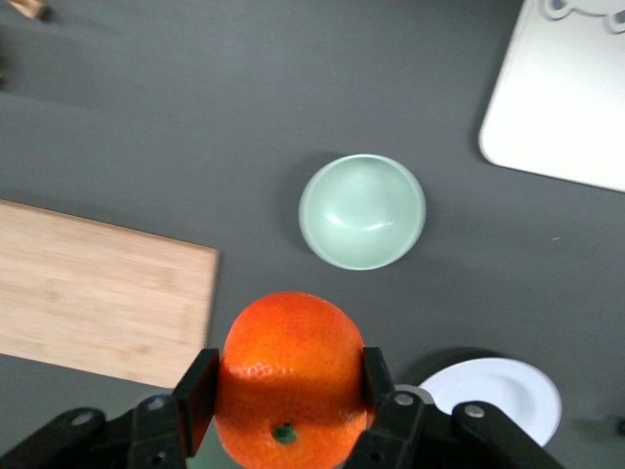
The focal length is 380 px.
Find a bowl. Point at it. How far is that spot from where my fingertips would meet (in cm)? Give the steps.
Where the fingertips would meet: pixel (291, 381), depth ≈ 16.4 cm
Bowl: pixel (363, 202), depth ≈ 46.9 cm
Ahead = object depth - fingertip depth = 46.9 - 16.4 = 30.5 cm
Right of the fingertips ≈ 7.0 cm
Down from the fingertips ≈ -10.7 cm
Straight-line distance = √(ahead² + right² + down²) = √(30.5² + 7.0² + (-10.7)²) = 33.1 cm
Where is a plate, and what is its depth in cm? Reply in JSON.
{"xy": [506, 383], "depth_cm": 54.9}
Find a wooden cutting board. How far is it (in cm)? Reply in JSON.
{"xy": [103, 298], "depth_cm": 51.8}
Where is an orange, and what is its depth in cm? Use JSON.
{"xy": [289, 403], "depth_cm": 13.4}
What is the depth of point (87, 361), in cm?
55.5
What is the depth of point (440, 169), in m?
0.458
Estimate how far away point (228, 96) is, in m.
0.437
